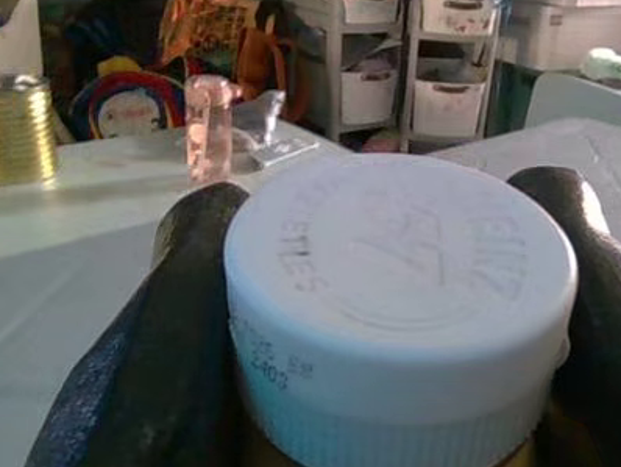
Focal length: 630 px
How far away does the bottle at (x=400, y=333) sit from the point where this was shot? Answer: 5.6 centimeters
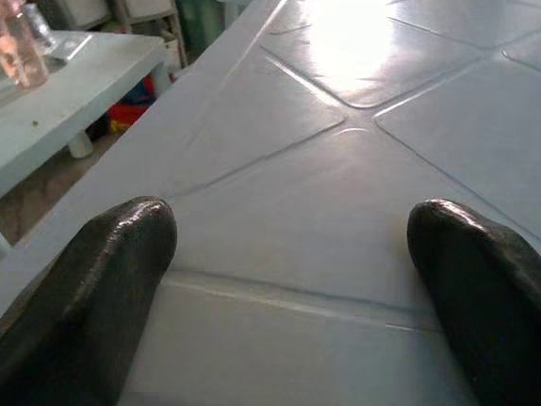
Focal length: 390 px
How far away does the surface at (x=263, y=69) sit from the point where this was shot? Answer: 19.2 centimeters
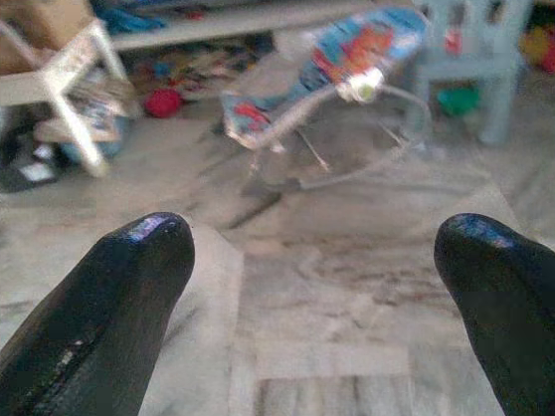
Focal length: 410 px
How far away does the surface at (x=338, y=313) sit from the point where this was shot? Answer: 89.1 centimeters
